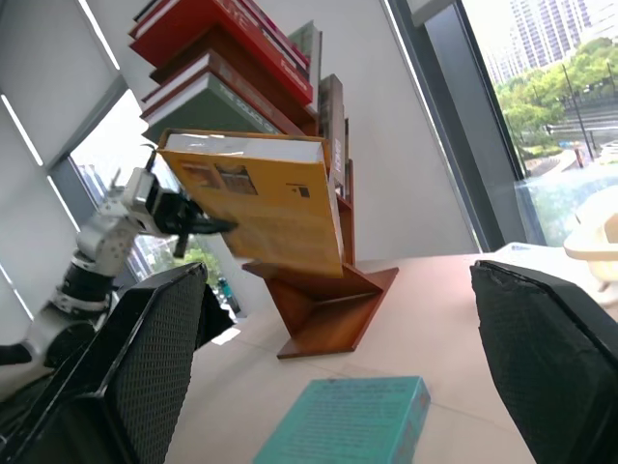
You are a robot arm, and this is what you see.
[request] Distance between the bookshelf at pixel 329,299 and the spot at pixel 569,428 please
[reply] ~71.7 centimetres.
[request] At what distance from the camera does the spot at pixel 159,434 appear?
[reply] ~7.1 centimetres.
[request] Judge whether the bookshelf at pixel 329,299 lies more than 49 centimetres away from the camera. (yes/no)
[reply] Yes.
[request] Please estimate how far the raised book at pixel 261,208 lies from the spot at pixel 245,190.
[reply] ~3.5 centimetres.
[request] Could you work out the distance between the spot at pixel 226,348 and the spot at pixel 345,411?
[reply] ~49.7 centimetres.
